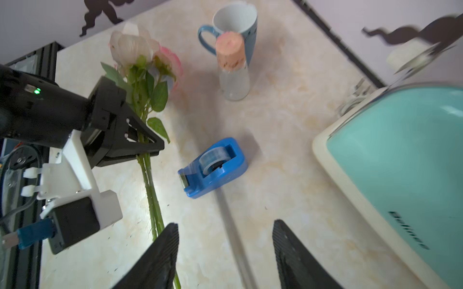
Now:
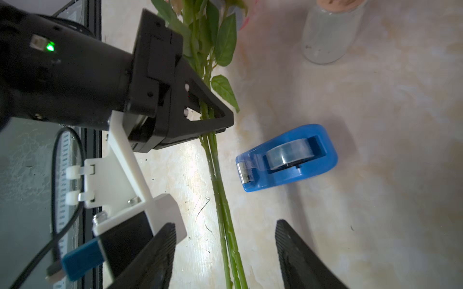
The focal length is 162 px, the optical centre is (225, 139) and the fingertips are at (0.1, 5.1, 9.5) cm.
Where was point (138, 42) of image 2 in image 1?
[97, 92]
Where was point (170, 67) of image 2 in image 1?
[117, 106]
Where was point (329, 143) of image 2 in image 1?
[238, 148]
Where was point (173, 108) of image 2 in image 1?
[117, 131]
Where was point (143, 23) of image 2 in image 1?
[101, 83]
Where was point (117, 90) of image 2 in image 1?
[79, 118]
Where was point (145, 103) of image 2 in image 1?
[100, 122]
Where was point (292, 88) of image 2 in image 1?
[218, 118]
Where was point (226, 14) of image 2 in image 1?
[159, 80]
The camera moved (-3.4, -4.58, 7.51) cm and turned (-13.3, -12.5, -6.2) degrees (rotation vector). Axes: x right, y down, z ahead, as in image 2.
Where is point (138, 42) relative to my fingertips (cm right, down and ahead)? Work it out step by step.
In image 1: (97, 92)
Lens distortion: small
Without the rotation = (97, 92) rotated by (13.3, 12.5, 6.2) degrees = (144, 45)
Parallax in x = 144 − 138 = 6 px, too small to triangulate
Depth ≈ 9.3 cm
Right of the camera ≈ -5.0 cm
Down from the camera ≈ -5.2 cm
Offset = (right, down, depth) − fingertips = (-5.0, -5.2, 9.3) − (0.1, 5.1, 9.5) = (-5.1, -10.3, -0.2) cm
Between the fingers? no
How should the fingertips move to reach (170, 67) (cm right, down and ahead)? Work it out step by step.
In image 1: (117, 106)
Lens distortion: small, but non-square pixels can throw off triangulation
Depth ≈ 10.2 cm
Right of the camera ≈ -3.5 cm
Down from the camera ≈ -4.2 cm
Offset = (right, down, depth) − fingertips = (-3.5, -4.2, 10.2) − (0.1, 5.1, 9.5) = (-3.6, -9.3, 0.7) cm
Between the fingers? no
